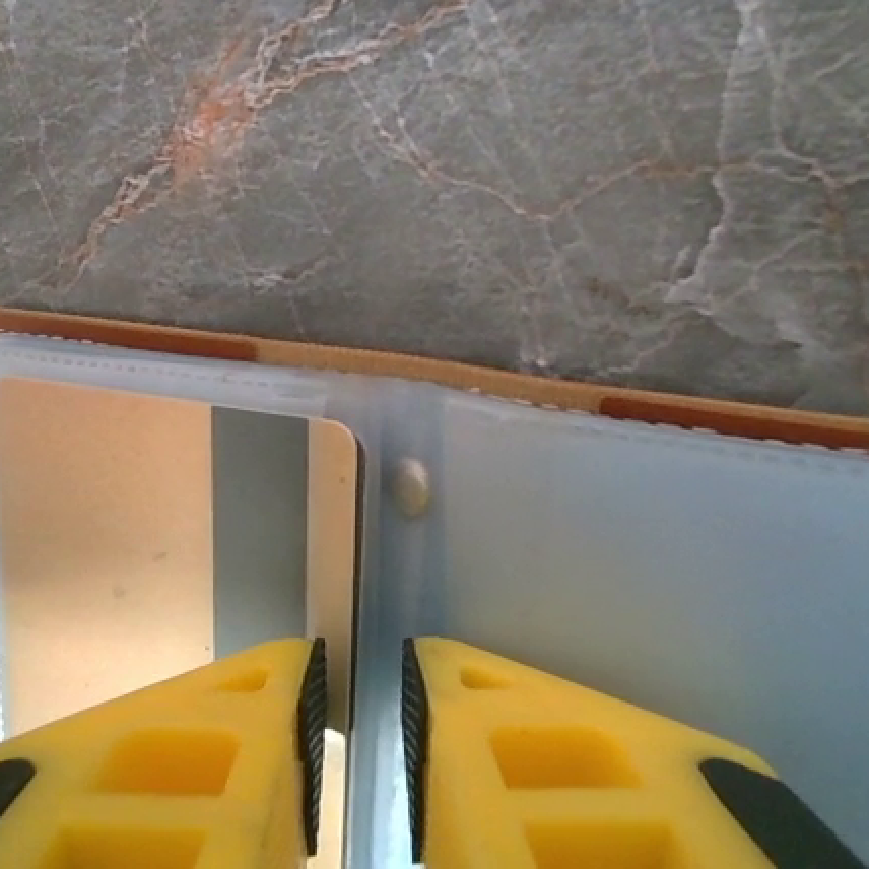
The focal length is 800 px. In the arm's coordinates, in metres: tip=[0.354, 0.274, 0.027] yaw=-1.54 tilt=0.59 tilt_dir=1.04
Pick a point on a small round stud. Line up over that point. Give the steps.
Small round stud: at (411, 488)
Going straight down, the gripper lands at: (366, 673)
Offset right in the image ≈ 0.006 m
Offset up in the image ≈ 0.023 m
Image right, in the arm's axes = (cos(yaw), sin(yaw)) = (cos(-1.54), sin(-1.54)) = (0.031, -1.000)
Image up, in the arm's axes = (-sin(yaw), cos(yaw)) = (1.000, 0.031)
Move = offset right * image right + offset up * image up = 0.006 * (0.031, -1.000) + 0.023 * (1.000, 0.031) = (0.023, -0.005) m
New position = tip + move = (0.354, 0.274) + (0.023, -0.005) = (0.377, 0.269) m
Length of the move = sqrt(0.023^2 + (-0.005)^2) = 0.024 m
Lined up to begin with (within 0.02 m)? 0.024 >= 0.02, so no
